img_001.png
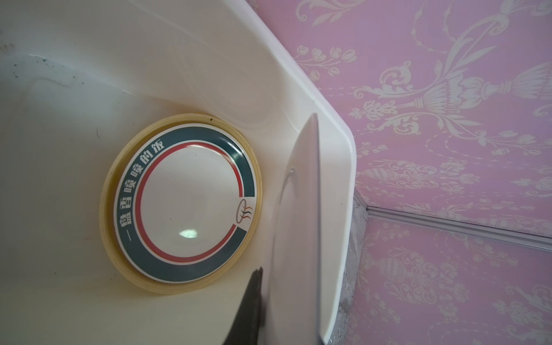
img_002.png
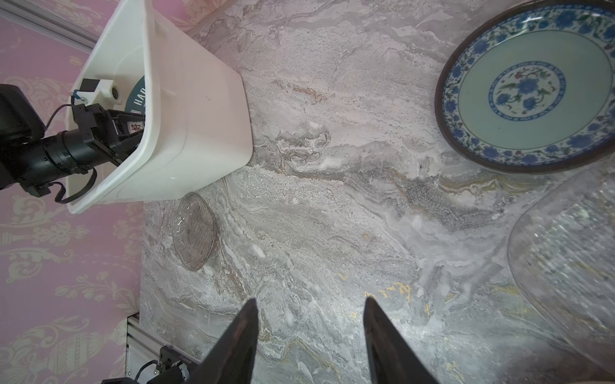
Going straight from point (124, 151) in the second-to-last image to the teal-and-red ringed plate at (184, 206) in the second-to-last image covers 88 millimetres.
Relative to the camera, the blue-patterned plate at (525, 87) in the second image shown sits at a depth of 211 millimetres.
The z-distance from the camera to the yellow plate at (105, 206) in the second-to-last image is 169 millimetres.
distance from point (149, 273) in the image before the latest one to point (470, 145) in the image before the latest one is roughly 585 millimetres
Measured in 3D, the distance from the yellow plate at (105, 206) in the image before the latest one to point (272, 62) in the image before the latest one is 181 millimetres.
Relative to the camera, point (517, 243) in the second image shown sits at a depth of 209 millimetres.
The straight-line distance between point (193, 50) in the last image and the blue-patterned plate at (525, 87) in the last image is 420 millimetres.
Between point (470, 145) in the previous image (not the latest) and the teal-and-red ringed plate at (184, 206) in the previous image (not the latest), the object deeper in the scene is point (470, 145) in the previous image (not the latest).
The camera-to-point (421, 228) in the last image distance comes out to 252 millimetres.
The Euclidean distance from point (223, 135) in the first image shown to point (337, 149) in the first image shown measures 147 millimetres.
